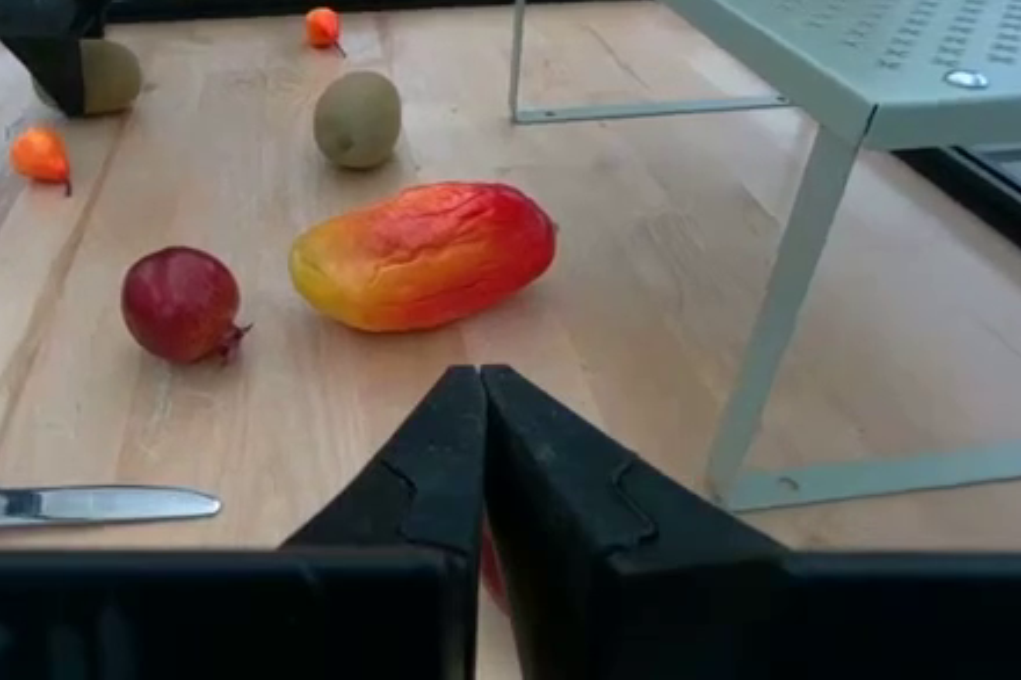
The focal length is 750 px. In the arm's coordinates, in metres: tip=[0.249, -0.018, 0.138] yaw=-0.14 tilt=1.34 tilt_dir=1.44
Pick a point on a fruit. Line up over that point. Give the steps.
Fruit: at (416, 261)
Where the gripper would land: below the image
Error right in the image ≈ -0.009 m
Error up in the image ≈ 0.185 m
Image right, in the arm's axes = (cos(yaw), sin(yaw)) = (cos(-0.14), sin(-0.14)) = (0.990, -0.140)
Image up, in the arm's axes = (-sin(yaw), cos(yaw)) = (0.140, 0.990)
Move = error right * image right + error up * image up = -0.009 * (0.990, -0.140) + 0.185 * (0.140, 0.990) = (0.017, 0.184) m
Goal = tip + move = (0.249, -0.018) + (0.017, 0.184) = (0.266, 0.166) m
Distance to move = sqrt(0.017^2 + 0.184^2) = 0.185 m
Lined up before the move (within 0.02 m)? 0.185 >= 0.02, so no
